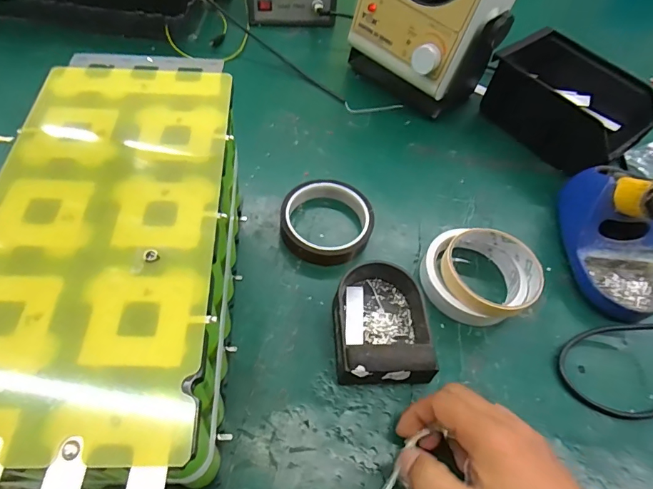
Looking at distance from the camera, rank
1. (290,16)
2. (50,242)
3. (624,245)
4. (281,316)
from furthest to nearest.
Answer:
(290,16) → (624,245) → (281,316) → (50,242)

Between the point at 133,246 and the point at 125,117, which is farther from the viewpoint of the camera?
the point at 125,117

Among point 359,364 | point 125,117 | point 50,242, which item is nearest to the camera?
point 50,242

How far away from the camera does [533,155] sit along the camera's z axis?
0.52 m

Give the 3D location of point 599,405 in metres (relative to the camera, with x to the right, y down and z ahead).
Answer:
(0.223, 0.133, 0.365)

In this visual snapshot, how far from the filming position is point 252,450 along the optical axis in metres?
0.31

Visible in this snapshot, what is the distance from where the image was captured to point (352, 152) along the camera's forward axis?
50.5cm

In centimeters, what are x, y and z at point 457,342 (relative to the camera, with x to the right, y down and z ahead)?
(11.4, 8.6, 38.2)

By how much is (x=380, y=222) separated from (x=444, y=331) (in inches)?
4.99

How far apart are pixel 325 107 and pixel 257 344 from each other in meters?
0.32

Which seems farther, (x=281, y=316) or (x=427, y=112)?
(x=427, y=112)

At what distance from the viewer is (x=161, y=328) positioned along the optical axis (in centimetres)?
21.4

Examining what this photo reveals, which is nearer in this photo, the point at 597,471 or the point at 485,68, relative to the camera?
the point at 597,471

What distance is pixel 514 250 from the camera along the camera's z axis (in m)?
0.41

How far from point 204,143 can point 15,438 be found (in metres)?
0.20

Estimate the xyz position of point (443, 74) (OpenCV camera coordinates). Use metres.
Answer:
(0.128, -0.188, 0.479)

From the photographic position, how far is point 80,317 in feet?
0.70

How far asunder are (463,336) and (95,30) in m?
0.61

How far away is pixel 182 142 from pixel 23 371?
0.17 m

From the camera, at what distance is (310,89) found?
0.55 metres

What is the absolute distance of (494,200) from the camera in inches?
18.82

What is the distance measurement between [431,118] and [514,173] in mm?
118

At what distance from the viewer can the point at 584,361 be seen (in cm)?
38.6
